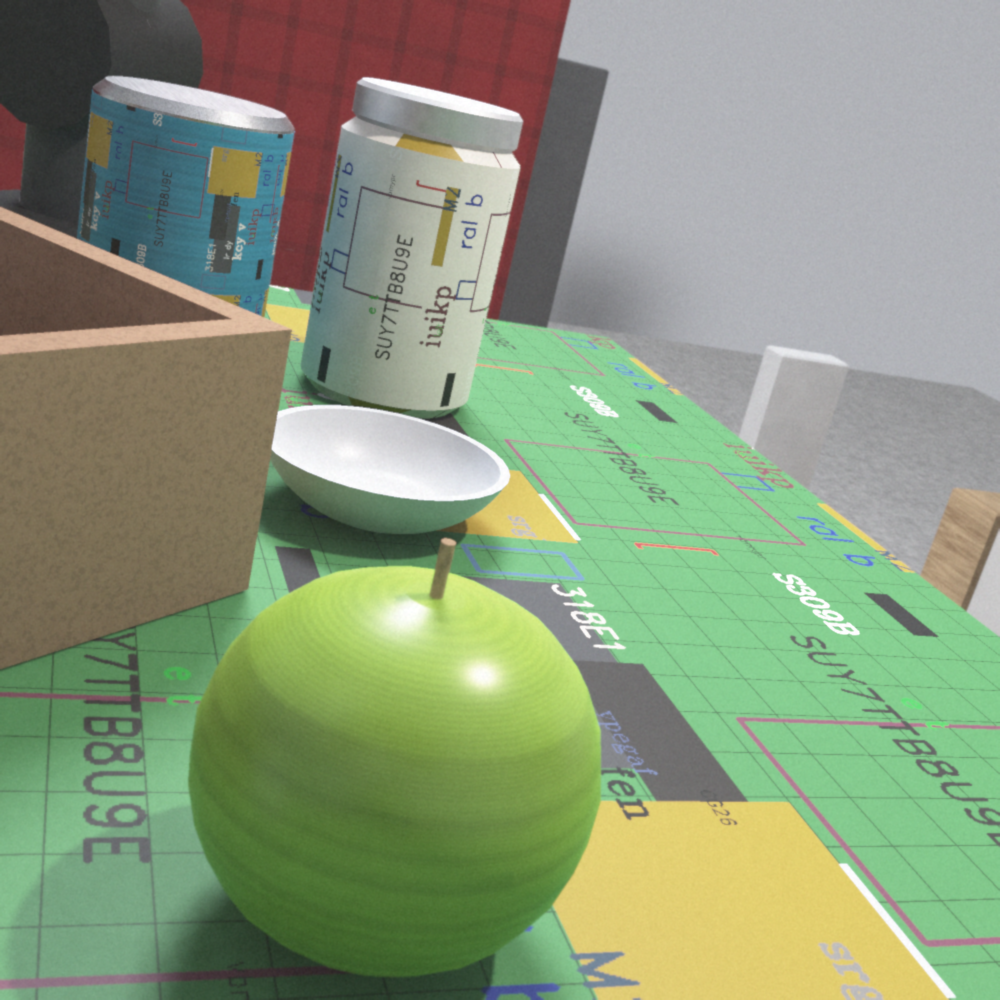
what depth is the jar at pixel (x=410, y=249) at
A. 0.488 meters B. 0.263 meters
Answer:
A
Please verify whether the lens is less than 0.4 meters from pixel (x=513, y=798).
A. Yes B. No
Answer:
A
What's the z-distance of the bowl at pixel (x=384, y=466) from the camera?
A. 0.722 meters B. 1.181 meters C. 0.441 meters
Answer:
C
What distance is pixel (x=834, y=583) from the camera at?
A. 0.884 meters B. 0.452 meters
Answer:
B
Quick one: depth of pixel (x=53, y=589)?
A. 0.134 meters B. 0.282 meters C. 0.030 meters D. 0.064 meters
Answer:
B
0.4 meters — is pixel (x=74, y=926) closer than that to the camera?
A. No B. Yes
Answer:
B
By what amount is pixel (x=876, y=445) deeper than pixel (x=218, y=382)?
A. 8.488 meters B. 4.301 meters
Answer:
B
